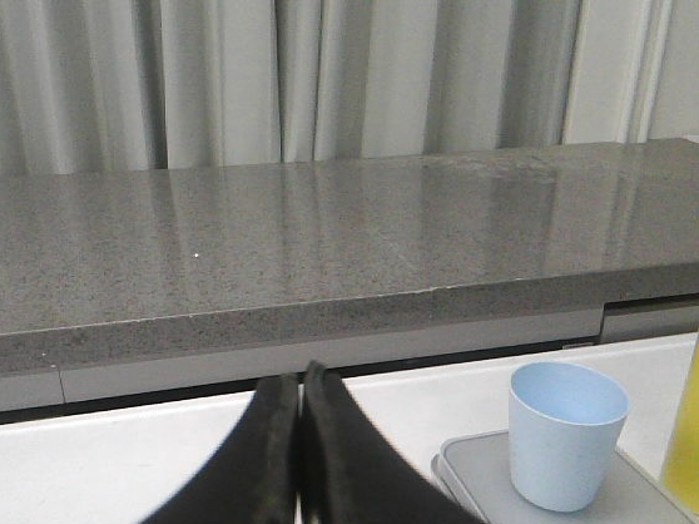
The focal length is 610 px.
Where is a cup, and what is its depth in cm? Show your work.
Position in the image: (569, 410)
Endpoints: (568, 364), (568, 510)
Span in the image = 510 − 364 = 146 px
True span ≈ 10.0 cm
Depth = focal length × true span ÷ span in the image = 610 × 10.0 ÷ 146 = 41.8 cm
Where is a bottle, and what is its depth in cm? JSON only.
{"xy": [680, 466], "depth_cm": 47.3}
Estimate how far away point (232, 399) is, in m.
0.625
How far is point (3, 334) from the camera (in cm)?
56.1
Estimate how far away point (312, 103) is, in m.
1.168
